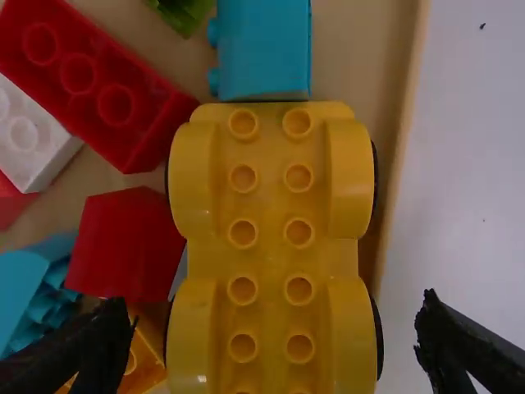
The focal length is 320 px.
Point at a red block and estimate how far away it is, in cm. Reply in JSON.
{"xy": [127, 241], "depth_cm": 9.7}
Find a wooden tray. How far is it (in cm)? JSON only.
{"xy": [399, 157], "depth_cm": 10.7}
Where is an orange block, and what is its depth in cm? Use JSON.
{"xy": [146, 357], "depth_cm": 11.1}
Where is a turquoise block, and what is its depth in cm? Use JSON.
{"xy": [261, 49], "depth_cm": 8.7}
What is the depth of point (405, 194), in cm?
11.4
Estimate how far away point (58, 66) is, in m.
0.10
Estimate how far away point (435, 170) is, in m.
0.11
